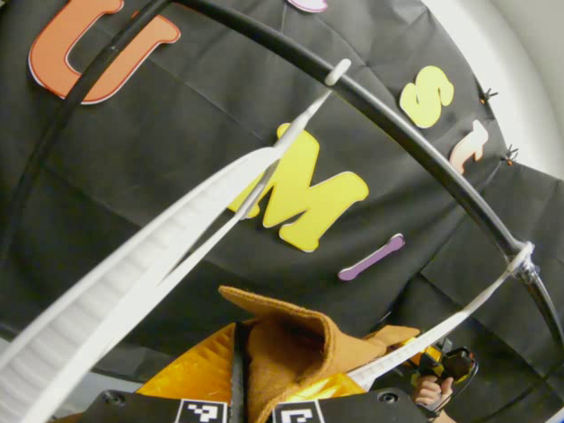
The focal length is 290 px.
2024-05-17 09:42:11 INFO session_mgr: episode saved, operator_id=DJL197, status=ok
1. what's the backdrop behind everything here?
It's a black sheet with colorful letter cutouts stuck on it.
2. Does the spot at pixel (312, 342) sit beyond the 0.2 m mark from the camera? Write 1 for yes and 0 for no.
0
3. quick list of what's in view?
Letter cutouts, black curved tube, white straps, brown cloth, gripper with markers, a hand
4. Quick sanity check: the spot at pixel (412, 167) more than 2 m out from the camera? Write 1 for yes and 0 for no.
0
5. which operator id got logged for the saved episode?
The logged operator id is DJL197.
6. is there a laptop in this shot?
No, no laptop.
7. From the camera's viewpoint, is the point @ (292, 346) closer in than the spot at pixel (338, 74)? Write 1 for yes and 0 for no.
1
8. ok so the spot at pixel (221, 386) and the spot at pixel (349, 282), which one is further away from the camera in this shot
the spot at pixel (349, 282)
